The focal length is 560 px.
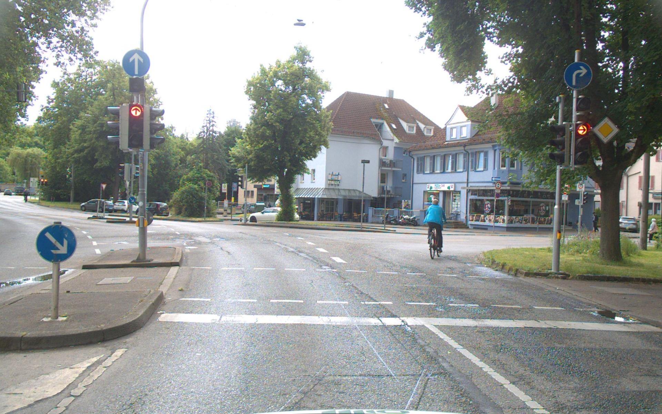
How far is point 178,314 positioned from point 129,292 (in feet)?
4.16

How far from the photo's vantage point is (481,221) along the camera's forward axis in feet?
160

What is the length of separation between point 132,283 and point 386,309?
15.3ft

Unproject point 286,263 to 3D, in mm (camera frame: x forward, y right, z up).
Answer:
(13915, -1249, -1413)

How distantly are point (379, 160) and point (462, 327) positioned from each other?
5436 cm

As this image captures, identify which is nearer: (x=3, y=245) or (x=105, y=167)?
(x=3, y=245)

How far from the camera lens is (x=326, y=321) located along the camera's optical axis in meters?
7.18

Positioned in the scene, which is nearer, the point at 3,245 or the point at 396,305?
the point at 396,305

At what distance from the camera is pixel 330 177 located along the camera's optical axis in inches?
2317

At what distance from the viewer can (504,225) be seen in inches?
1820

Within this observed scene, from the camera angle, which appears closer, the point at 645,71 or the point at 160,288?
the point at 160,288

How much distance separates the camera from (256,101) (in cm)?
3729

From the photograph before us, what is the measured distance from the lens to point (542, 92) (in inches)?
759

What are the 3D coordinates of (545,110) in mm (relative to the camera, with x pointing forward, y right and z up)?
(18605, 6989, 2950)

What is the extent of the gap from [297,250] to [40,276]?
799 centimetres

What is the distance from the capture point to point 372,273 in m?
12.4

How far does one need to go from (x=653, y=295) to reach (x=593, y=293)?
129cm

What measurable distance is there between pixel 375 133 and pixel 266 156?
2429cm

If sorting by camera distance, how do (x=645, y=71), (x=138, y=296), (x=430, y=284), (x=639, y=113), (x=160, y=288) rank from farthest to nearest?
1. (x=639, y=113)
2. (x=645, y=71)
3. (x=430, y=284)
4. (x=160, y=288)
5. (x=138, y=296)

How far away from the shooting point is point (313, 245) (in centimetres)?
1996

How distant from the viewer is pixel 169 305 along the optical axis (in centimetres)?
788

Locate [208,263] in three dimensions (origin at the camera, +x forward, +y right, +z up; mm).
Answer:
(13566, -3131, -1386)

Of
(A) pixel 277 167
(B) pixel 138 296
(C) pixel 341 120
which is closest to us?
(B) pixel 138 296
